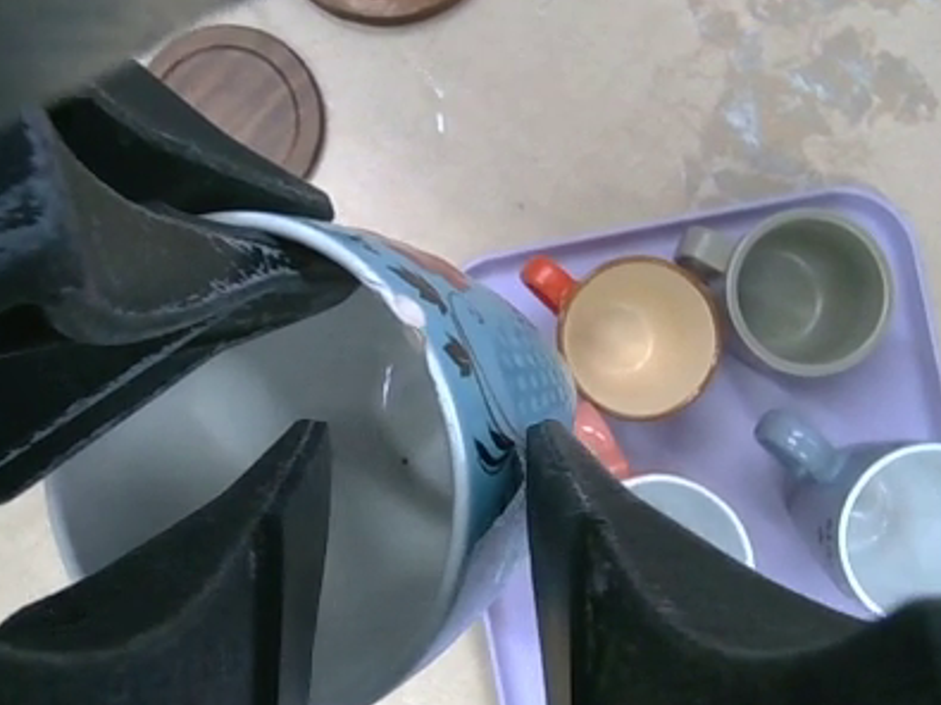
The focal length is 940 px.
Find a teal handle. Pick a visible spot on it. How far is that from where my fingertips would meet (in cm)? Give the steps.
Where the fingertips would meet: pixel (427, 438), depth ≈ 15.0 cm
Teal handle: pixel (787, 434), depth ≈ 35.7 cm
Forward = object depth − fingertip depth = 35.7 − 15.0 = 20.7 cm
Right of the fingertips ≈ 13.6 cm
Down from the fingertips ≈ 2.1 cm
Straight-line distance = √(forward² + right² + down²) = √(20.7² + 13.6² + 2.1²) = 24.9 cm
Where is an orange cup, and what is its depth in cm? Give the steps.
Position in the image: (639, 327)
Edges: (605, 266), (678, 408)
Apparent span = √((678 − 605)² + (408 − 266)²) = 160 px
Real span ≈ 6.3 cm
Distance = focal length × real span ÷ apparent span = 940 × 6.3 ÷ 160 = 37.0 cm
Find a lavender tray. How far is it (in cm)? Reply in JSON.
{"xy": [892, 396], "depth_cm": 42.1}
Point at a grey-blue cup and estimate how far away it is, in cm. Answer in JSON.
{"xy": [904, 518], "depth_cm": 40.5}
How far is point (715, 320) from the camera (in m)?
0.369
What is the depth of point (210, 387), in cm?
19.2
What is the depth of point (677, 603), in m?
0.077
